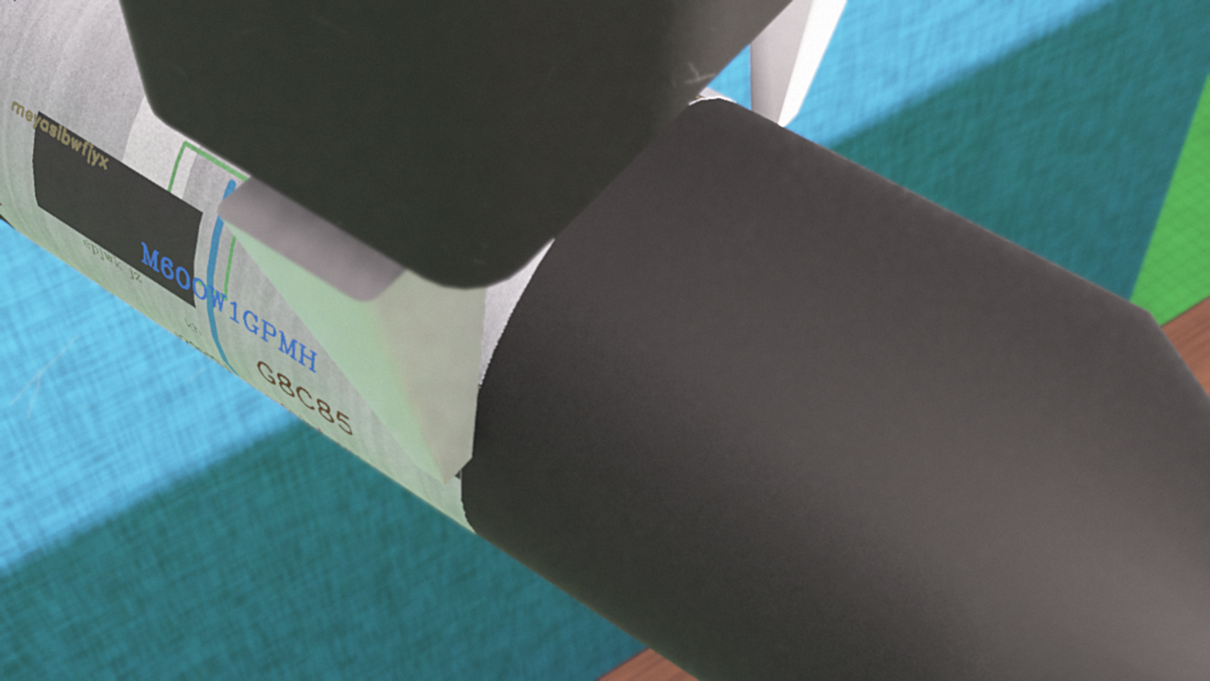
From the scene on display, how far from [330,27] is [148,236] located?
13.8 centimetres

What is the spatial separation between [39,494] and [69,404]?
0.183 ft

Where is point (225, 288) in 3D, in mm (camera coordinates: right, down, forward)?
(-64, -9, 275)

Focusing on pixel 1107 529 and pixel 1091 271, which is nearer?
pixel 1107 529

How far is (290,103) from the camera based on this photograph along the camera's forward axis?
0.169 meters

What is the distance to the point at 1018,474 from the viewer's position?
22.2 cm

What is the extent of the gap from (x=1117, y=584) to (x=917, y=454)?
0.105ft

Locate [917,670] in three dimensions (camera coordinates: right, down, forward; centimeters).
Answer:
(4.3, 4.5, 22.6)

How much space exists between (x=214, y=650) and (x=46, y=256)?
33.3 cm

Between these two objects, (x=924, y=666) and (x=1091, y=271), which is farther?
(x=1091, y=271)

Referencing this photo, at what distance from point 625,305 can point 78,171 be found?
0.350 ft

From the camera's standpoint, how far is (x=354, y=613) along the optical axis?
3.296 ft

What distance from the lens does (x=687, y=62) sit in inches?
7.36

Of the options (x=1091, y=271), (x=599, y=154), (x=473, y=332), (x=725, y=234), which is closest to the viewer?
(x=599, y=154)

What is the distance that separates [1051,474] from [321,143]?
0.365 ft

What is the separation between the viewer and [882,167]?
1032mm

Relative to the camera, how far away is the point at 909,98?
1.000m

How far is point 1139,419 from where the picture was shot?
0.230 m

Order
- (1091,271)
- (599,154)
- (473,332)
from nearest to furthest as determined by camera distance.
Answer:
1. (599,154)
2. (473,332)
3. (1091,271)

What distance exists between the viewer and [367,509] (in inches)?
37.04

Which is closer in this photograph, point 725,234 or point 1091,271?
point 725,234

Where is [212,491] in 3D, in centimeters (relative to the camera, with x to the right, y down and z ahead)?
(-20.3, 7.8, 84.8)

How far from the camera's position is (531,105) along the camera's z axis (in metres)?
0.160
